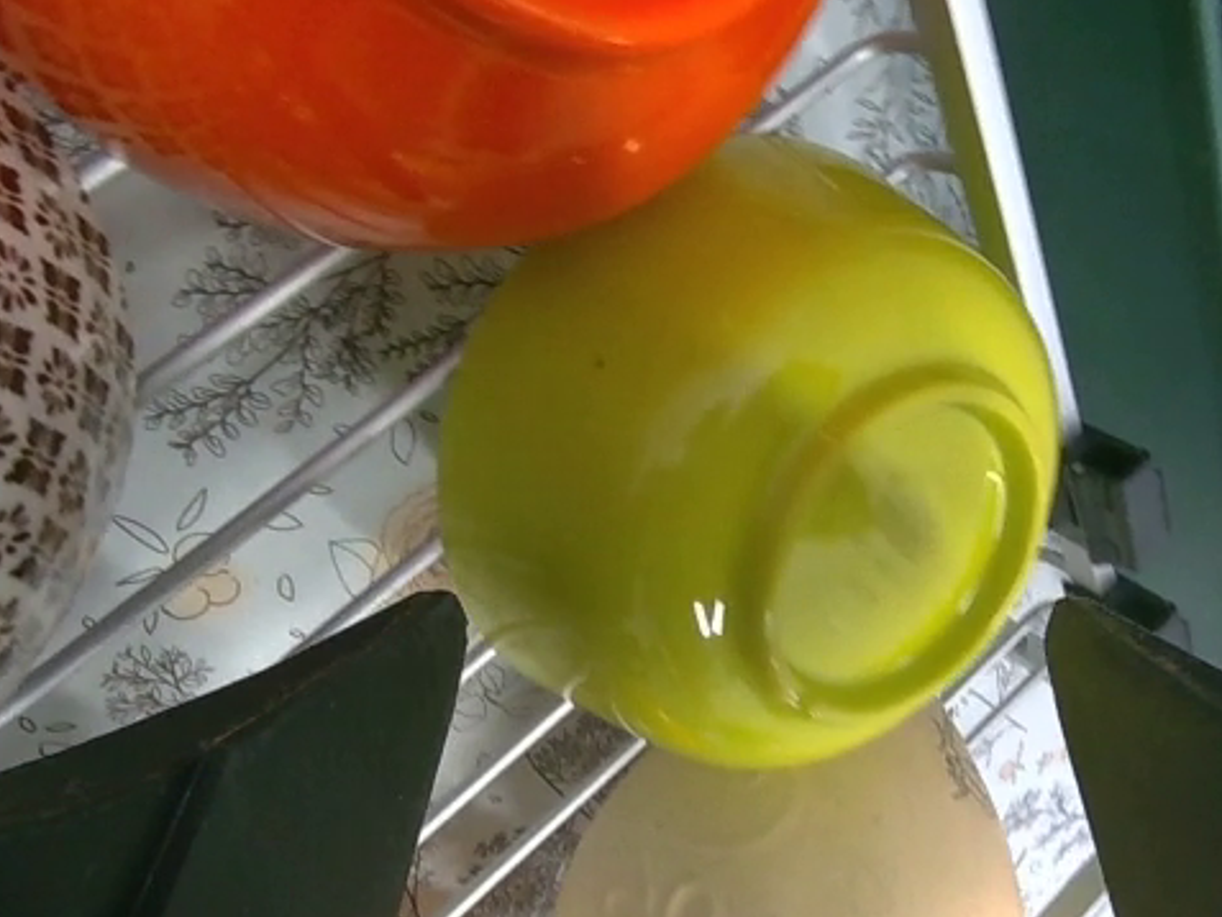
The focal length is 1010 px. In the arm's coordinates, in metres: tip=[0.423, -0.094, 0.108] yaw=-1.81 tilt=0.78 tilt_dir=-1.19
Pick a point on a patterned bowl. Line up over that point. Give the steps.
Patterned bowl: pixel (44, 311)
Where the gripper would land: (751, 622)
Offset right in the image ≈ -0.073 m
Offset up in the image ≈ 0.055 m
Image right, in the arm's axes = (cos(yaw), sin(yaw)) = (cos(-1.81), sin(-1.81)) = (-0.237, -0.972)
Image up, in the arm's axes = (-sin(yaw), cos(yaw)) = (0.972, -0.237)
Move = offset right × image right + offset up × image up = -0.073 × (-0.237, -0.972) + 0.055 × (0.972, -0.237) = (0.071, 0.058) m
Goal = tip + move = (0.423, -0.094) + (0.071, 0.058) = (0.494, -0.036) m
Length of the move = √(0.071² + 0.058²) = 0.092 m
Lined up to begin with (within 0.02 m)? 0.092 ≥ 0.02, so no
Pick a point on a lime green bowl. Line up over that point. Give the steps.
Lime green bowl: pixel (749, 446)
Where the gripper would land: (751, 622)
Offset right in the image ≈ -0.002 m
Offset up in the image ≈ 0.029 m
Image right, in the arm's axes = (cos(yaw), sin(yaw)) = (cos(-1.81), sin(-1.81)) = (-0.237, -0.972)
Image up, in the arm's axes = (-sin(yaw), cos(yaw)) = (0.972, -0.237)
Move = offset right × image right + offset up × image up = -0.002 × (-0.237, -0.972) + 0.029 × (0.972, -0.237) = (0.029, -0.005) m
Goal = tip + move = (0.423, -0.094) + (0.029, -0.005) = (0.452, -0.099) m
Length of the move = √(0.029² + (-0.005)²) = 0.029 m
Lined up to begin with (within 0.02 m)? 0.029 ≥ 0.02, so no
